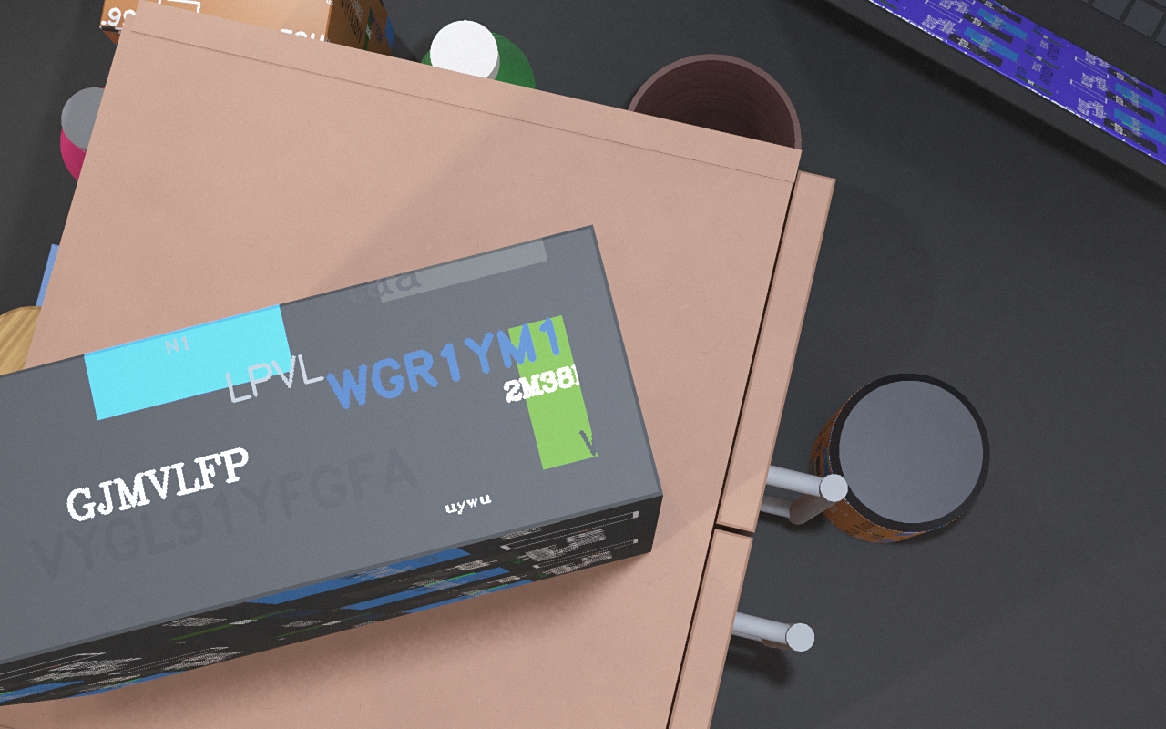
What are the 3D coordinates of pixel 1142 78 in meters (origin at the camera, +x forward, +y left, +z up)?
(0.953, -0.296, 0.151)

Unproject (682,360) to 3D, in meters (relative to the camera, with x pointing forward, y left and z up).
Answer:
(0.650, -0.036, 0.001)

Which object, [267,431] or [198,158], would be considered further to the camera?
[198,158]

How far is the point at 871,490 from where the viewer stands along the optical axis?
828mm

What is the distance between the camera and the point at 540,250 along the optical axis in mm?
372

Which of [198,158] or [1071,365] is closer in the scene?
[198,158]

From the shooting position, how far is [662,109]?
906 mm

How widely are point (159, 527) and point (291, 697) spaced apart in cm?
28.4

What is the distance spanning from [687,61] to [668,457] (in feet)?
0.944

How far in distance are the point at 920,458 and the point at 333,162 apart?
320mm

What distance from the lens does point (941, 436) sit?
32.71 inches

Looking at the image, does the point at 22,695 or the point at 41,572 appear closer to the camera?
the point at 41,572

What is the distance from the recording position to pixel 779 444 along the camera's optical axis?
0.943 metres

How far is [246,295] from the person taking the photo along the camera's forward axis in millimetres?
658

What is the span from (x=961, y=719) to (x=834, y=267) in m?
0.243

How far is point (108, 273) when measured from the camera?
2.168 feet

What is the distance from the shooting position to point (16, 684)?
1.481ft

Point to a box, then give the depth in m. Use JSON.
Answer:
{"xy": [317, 468], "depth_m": 0.367}
